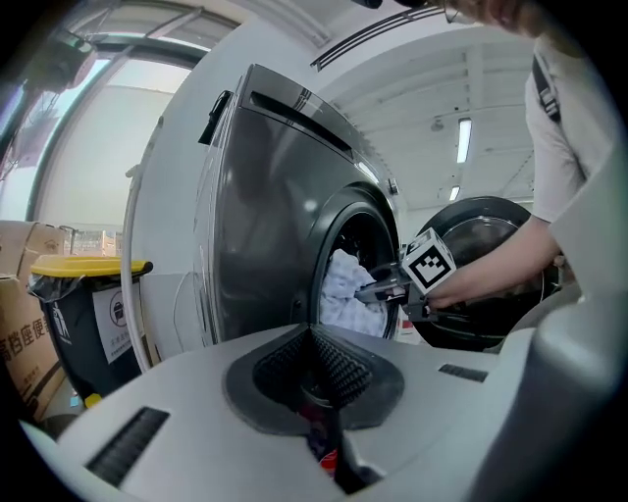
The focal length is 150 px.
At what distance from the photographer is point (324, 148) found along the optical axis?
0.180 m

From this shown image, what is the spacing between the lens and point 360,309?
0.858 ft

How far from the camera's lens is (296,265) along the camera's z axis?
0.154m

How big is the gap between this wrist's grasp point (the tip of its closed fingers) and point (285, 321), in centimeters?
5.0

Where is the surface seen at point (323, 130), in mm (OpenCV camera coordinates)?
(18, -187, 190)

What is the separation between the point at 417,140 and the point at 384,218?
3.190m

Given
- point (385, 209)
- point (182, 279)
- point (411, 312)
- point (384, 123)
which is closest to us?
point (411, 312)

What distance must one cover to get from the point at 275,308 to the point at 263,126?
18.6cm

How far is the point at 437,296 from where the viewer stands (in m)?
0.205

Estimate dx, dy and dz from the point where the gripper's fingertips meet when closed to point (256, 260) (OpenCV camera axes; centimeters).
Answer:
(-5.6, -4.7, 1.4)

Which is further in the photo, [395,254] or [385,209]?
[395,254]

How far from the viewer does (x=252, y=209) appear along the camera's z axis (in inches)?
4.80

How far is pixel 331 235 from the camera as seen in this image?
19.8 centimetres

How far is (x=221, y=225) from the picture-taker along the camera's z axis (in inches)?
4.15

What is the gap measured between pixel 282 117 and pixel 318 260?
180mm

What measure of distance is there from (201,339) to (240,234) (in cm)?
57.4

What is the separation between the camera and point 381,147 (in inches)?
93.64

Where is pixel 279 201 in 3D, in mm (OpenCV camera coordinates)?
(-32, -50, 139)

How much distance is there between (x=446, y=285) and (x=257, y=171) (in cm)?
31.0

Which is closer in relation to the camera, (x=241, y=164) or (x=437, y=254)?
(x=241, y=164)

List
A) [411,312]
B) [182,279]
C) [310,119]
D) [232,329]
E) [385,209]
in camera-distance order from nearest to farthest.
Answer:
[232,329]
[310,119]
[411,312]
[385,209]
[182,279]

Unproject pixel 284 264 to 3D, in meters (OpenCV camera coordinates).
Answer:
(-0.027, 0.012, 0.143)

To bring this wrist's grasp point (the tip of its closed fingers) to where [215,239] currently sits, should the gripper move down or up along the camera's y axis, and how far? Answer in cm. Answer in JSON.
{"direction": "up", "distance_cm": 6.3}

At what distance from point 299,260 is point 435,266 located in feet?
0.668

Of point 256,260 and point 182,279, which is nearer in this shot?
point 256,260

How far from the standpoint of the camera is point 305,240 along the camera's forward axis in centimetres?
16.2

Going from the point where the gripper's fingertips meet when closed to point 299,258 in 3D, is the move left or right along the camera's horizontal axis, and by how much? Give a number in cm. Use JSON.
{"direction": "left", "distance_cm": 2.1}
